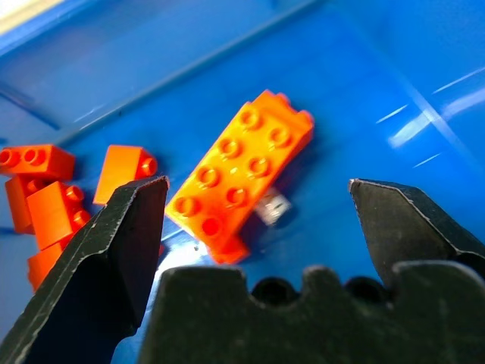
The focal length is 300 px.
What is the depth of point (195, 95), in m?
0.166
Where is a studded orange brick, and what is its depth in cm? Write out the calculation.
Location: (238, 170)
Opposite edges: (199, 240), (297, 110)
Span in pixels = sqrt((297 - 199)**2 + (240 - 110)**2) = 163 px
Actual span ~ 7.1 cm
Distance = focal length * actual span / span in pixels = 300 * 7.1 / 163 = 13.1 cm
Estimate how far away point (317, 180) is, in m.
0.140
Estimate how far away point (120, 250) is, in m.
0.063
